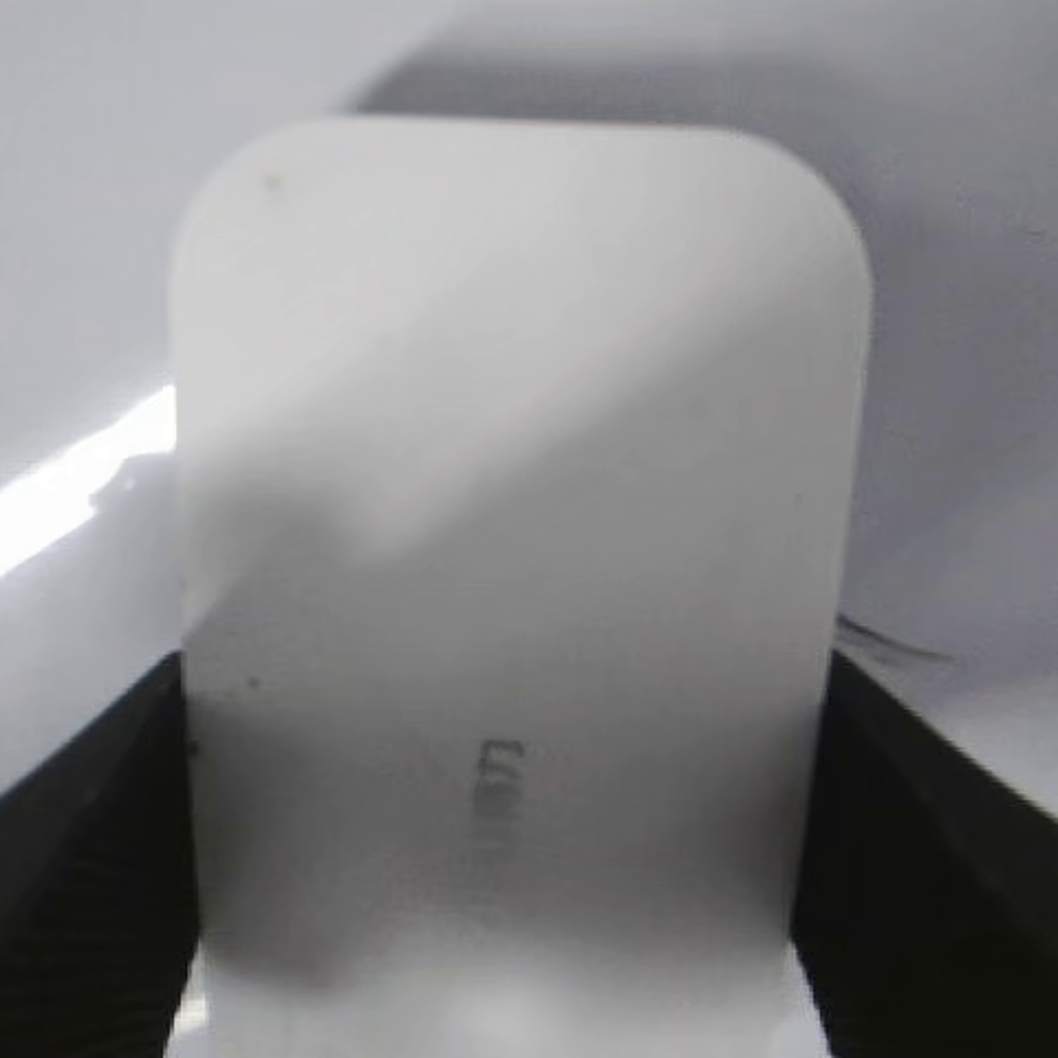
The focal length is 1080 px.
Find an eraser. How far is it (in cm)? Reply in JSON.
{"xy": [510, 549], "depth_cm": 10.2}
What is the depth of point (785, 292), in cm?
9.9
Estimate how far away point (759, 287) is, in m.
0.099
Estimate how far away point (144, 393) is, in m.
0.154
